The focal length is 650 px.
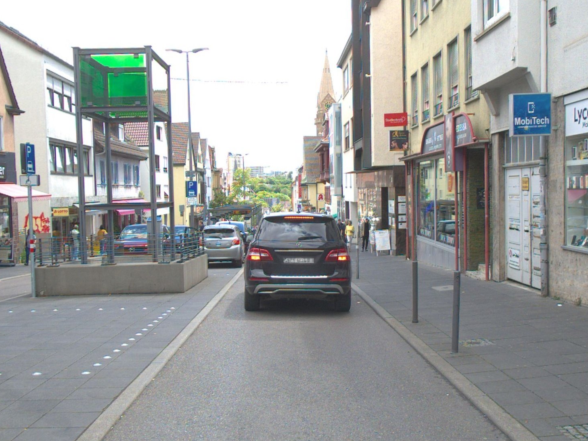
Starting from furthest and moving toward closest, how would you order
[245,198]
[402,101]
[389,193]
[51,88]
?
[245,198], [51,88], [389,193], [402,101]

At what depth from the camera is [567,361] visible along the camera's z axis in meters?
6.70

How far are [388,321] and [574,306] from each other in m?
2.97

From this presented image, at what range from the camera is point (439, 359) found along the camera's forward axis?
24.3 feet

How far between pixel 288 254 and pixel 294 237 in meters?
0.30

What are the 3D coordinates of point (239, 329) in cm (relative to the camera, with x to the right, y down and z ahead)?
(-83, 157, 984)

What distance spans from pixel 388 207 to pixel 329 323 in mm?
21468

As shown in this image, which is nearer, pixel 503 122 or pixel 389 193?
pixel 503 122

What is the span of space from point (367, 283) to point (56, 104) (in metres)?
27.0

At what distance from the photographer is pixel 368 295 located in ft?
46.0

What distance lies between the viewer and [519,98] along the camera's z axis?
11.1 m

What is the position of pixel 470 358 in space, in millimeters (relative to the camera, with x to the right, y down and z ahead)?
(2000, 1494, 7349)

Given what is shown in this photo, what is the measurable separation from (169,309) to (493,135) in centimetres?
800

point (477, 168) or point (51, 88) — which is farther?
point (51, 88)

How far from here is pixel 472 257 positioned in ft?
54.6

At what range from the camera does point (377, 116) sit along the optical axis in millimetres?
27459

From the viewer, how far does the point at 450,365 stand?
707 cm

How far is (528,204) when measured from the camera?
1309 centimetres

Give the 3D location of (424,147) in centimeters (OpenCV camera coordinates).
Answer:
(404, -215, 2020)

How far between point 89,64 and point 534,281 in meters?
10.9

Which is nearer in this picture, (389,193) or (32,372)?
(32,372)

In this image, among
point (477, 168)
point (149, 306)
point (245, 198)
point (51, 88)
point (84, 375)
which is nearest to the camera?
point (84, 375)

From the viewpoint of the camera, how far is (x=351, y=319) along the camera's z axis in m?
10.8
